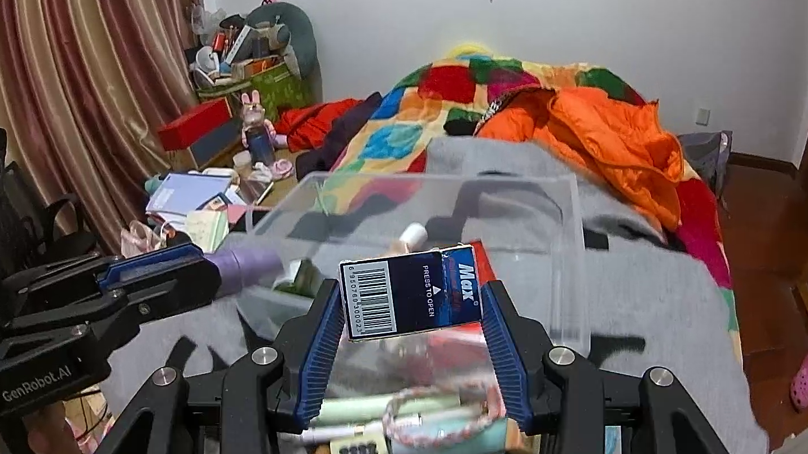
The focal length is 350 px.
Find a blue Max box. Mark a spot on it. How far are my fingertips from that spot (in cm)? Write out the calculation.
Where the fingertips would meet: pixel (412, 299), depth ≈ 12.9 cm
Blue Max box: pixel (411, 295), depth ≈ 11.3 cm
Ahead = object depth − fingertip depth = 11.3 − 12.9 = -1.6 cm
Right of the fingertips ≈ -0.1 cm
Down from the fingertips ≈ -0.6 cm
Straight-line distance = √(ahead² + right² + down²) = √((-1.6)² + (-0.1)² + (-0.6)²) = 1.7 cm
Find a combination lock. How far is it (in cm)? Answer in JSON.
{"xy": [360, 453], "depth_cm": 16.2}
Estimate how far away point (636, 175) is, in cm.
40.2
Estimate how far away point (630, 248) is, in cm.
29.1
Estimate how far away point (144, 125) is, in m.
1.44
